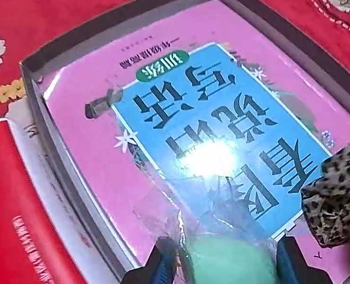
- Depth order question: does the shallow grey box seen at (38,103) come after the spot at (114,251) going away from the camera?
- Yes.
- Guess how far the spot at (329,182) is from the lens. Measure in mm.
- 162 millimetres.
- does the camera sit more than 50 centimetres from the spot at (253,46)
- No.
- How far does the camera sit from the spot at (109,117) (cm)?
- 23.2 centimetres.
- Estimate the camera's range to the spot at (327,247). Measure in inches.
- 6.7 inches.
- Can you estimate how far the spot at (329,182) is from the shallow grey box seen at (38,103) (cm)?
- 23.0 centimetres.
